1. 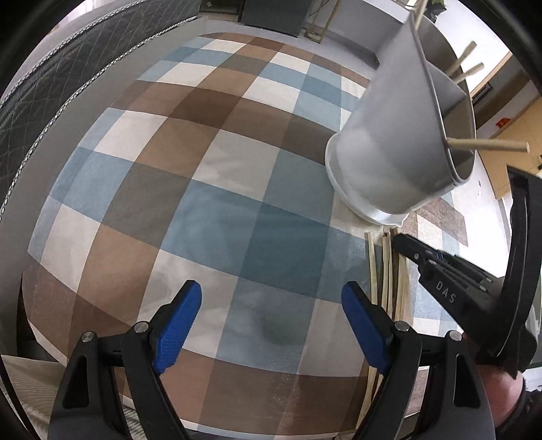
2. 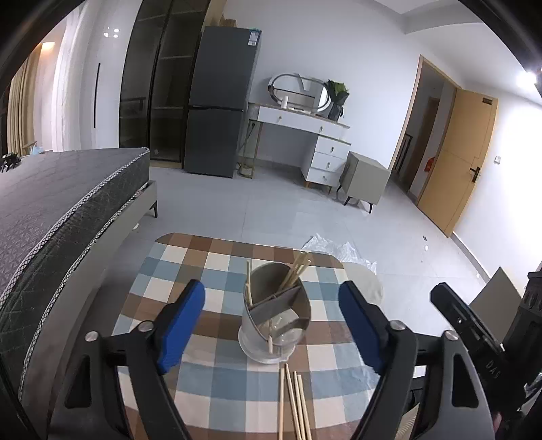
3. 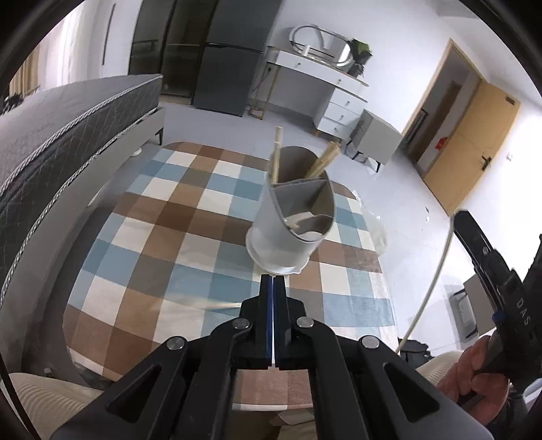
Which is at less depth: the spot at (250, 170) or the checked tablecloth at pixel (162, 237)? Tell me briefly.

That would be the checked tablecloth at pixel (162, 237).

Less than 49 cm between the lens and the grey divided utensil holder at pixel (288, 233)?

yes

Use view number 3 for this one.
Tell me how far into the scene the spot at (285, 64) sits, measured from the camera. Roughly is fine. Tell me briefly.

The depth is 132 cm.

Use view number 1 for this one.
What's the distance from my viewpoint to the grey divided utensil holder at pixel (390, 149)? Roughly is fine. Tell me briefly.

11 cm, roughly.

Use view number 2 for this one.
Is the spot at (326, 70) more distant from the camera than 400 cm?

no

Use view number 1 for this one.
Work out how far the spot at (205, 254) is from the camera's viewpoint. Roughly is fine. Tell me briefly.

Somewhere near 15 cm.

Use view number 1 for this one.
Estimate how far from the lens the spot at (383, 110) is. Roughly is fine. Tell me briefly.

About 11 cm from the camera.

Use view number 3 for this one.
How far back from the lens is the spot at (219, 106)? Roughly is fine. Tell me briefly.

I'd estimate 159 cm.

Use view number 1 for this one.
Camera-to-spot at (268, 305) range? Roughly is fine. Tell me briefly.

Somewhere near 15 cm.

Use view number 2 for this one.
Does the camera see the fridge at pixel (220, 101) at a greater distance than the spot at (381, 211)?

no

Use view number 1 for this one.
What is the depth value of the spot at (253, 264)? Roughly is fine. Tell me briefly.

Looks like 15 cm.

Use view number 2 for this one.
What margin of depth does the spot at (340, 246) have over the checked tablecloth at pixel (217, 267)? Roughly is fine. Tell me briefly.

The spot at (340, 246) is farther by 70 cm.

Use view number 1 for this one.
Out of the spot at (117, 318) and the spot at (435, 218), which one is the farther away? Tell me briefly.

The spot at (435, 218) is more distant.

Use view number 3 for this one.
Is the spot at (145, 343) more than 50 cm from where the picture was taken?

no

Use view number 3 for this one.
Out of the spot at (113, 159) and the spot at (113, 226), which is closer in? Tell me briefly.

That's the spot at (113, 226).

